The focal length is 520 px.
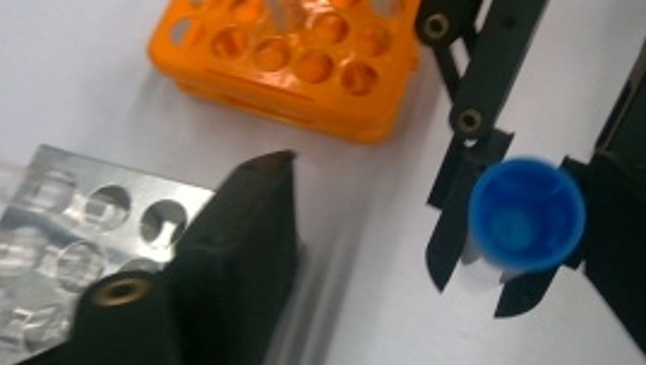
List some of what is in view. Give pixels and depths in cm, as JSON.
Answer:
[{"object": "blue cap", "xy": [527, 214], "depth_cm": 10.5}]

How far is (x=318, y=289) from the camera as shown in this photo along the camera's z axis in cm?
26.7

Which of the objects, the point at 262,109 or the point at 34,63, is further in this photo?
the point at 34,63

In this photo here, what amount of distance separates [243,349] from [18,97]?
0.982 feet

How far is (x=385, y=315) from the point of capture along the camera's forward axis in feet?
0.85

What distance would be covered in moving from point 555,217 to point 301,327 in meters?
0.18

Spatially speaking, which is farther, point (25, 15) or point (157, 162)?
point (25, 15)

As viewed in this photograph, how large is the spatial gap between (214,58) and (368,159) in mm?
95

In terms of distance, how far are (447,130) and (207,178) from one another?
13.4 centimetres

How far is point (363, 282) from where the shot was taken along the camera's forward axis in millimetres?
266

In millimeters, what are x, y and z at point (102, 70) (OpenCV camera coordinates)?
(-128, -66, 319)

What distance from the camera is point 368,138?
268 millimetres

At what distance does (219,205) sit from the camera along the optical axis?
87 mm

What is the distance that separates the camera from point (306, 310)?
26.5cm

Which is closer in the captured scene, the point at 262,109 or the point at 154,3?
the point at 262,109

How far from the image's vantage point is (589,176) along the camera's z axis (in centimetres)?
9.5

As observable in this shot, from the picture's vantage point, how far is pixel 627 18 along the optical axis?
0.29 metres

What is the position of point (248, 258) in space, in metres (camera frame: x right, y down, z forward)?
(-0.011, 0.011, 0.080)
